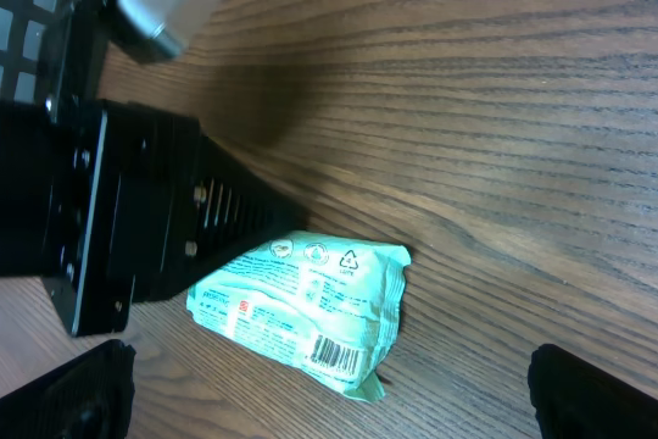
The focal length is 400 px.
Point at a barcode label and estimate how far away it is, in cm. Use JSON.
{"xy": [335, 357], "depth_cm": 18.5}
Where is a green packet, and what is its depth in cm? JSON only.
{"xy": [302, 299], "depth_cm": 19.1}
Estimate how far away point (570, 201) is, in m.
0.163
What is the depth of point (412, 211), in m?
0.197
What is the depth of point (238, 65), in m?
0.257
